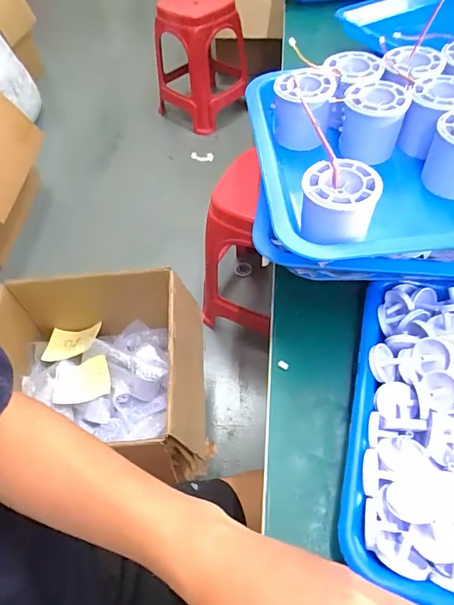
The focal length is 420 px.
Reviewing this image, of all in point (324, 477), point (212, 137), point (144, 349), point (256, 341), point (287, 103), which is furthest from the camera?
point (212, 137)

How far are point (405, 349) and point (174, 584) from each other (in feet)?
0.766

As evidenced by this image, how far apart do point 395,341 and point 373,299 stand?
1.87 inches

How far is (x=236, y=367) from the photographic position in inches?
47.99

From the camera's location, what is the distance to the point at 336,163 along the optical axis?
0.313 meters

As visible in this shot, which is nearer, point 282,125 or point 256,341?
point 282,125

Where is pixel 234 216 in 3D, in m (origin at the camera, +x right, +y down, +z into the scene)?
(0.016, -0.190, 0.921)

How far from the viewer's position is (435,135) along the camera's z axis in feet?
1.123

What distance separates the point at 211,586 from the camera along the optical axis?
23.2cm

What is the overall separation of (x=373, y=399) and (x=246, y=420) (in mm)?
838

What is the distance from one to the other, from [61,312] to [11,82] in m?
1.260

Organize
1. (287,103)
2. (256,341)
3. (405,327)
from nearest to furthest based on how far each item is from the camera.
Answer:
(405,327), (287,103), (256,341)

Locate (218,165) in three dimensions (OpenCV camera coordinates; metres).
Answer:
(-0.035, -0.583, 1.785)

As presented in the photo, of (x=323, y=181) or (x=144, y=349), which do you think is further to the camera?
(x=144, y=349)

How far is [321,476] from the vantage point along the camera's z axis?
0.310 m

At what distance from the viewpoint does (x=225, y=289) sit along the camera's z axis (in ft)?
4.829

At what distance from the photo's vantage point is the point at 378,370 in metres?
0.332

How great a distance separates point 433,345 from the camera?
31.4cm

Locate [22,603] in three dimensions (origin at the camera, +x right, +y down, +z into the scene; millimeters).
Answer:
(-152, 224, 311)

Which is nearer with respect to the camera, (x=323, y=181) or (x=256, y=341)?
(x=323, y=181)

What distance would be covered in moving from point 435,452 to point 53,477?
0.886 ft

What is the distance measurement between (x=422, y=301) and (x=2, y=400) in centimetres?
36.4

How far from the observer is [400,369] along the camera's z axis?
1.074ft
